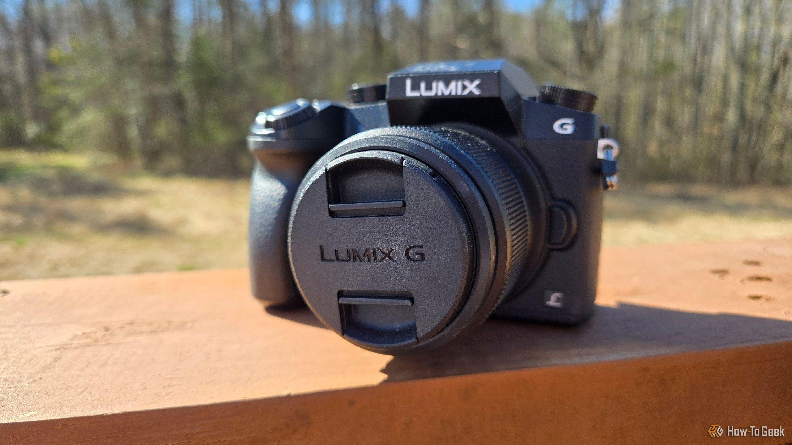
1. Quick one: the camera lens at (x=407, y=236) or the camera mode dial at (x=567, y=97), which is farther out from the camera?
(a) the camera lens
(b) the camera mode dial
b
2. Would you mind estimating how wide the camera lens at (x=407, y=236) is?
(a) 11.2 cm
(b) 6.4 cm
b
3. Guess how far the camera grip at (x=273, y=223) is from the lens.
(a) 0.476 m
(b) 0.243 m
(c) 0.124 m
b
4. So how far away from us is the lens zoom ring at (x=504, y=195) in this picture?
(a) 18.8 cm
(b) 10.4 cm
a
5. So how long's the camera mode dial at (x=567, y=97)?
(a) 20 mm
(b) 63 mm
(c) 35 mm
a
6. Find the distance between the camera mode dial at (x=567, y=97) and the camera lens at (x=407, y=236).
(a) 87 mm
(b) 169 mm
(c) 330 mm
a
